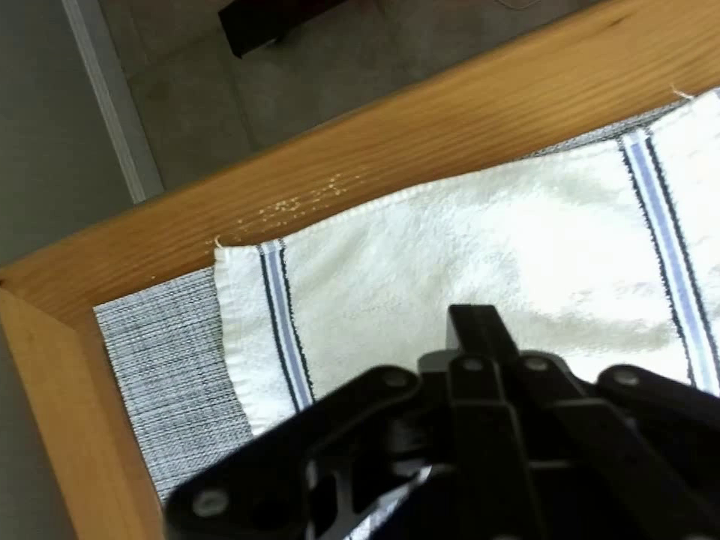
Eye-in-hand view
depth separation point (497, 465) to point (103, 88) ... 929 millimetres
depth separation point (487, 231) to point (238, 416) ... 70 millimetres
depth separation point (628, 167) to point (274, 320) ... 63 millimetres
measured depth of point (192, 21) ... 1052 millimetres
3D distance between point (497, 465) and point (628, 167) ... 253 millimetres
